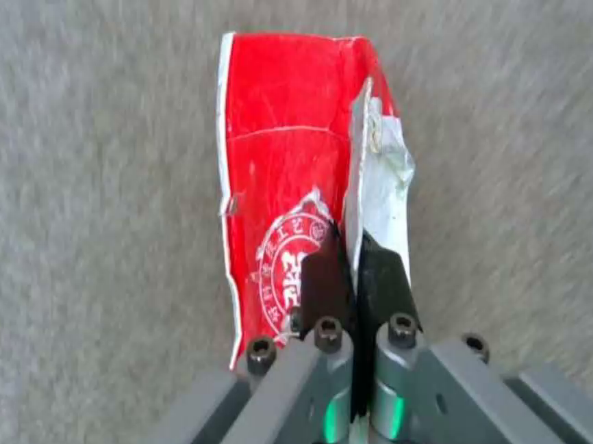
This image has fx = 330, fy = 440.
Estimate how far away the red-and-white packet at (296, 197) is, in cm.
15.6
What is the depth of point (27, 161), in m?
0.18
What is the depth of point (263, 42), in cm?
16.1
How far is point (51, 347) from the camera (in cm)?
18.4
